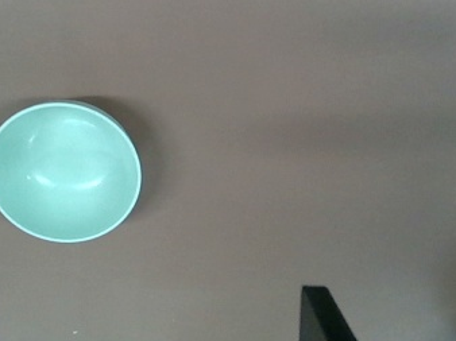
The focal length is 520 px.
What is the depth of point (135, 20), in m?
0.46
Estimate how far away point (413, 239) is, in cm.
53.8
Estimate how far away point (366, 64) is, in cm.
47.4
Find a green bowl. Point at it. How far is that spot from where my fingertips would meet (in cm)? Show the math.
Where the fingertips would meet: at (152, 297), depth: about 16.4 cm
Green bowl: at (62, 162), depth: about 50.0 cm
Ahead = object depth - fingertip depth = 50.0 - 16.4 = 33.6 cm
Right of the fingertips: about -10.8 cm
Down from the fingertips: about -0.7 cm
Straight-line distance = sqrt(ahead^2 + right^2 + down^2) = sqrt(33.6^2 + (-10.8)^2 + (-0.7)^2) = 35.3 cm
